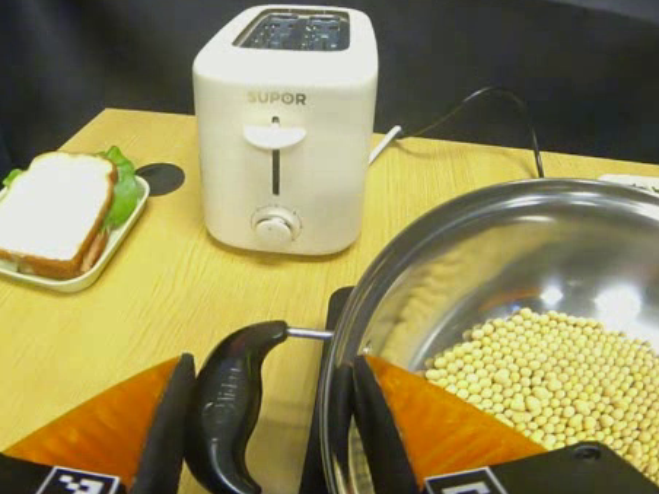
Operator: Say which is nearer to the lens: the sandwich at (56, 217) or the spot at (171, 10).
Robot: the sandwich at (56, 217)
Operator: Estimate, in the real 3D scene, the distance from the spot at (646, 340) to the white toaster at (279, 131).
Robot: approximately 266 millimetres
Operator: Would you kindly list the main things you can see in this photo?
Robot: I can see a white toaster, a sandwich on a small plate, a shiny metal pan of pale round beans, a curved black handle and a wooden table.
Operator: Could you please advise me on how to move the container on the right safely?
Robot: Please keep it level and lift it steadily so that its contents don't spill.
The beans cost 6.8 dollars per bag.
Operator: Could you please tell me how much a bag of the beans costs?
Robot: 6.8 dollars
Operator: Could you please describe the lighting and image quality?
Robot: Brightly lit, slightly soft, with overexposed highlights.
